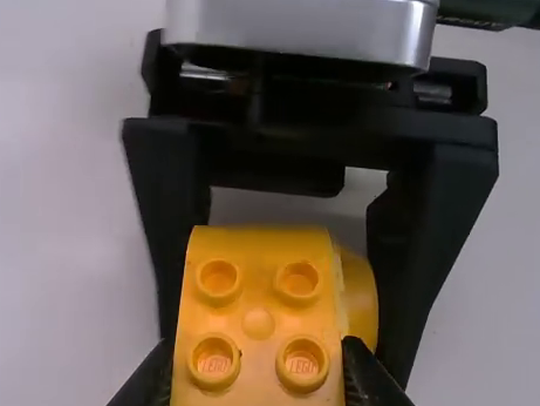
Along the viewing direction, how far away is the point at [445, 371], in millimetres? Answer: 160
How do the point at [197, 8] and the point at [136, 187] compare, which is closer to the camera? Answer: point at [197, 8]
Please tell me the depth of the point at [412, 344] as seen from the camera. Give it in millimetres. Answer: 129
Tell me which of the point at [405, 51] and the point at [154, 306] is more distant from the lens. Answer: point at [154, 306]
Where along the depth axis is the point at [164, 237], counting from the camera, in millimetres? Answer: 124
